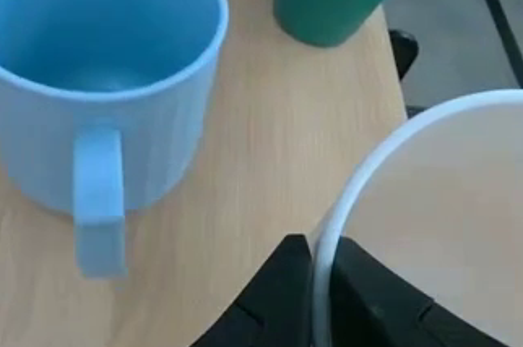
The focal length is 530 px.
1. With the gripper opened to 2.9 cm, will the handle at (98, 205) fit between the fingers?
Yes.
